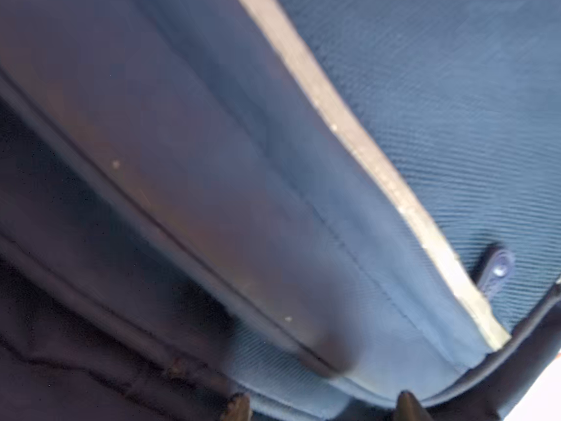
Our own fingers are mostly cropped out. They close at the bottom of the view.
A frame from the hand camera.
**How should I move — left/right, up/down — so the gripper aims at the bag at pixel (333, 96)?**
Right by 0.004 m and up by 0.078 m

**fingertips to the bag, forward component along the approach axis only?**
0.022 m

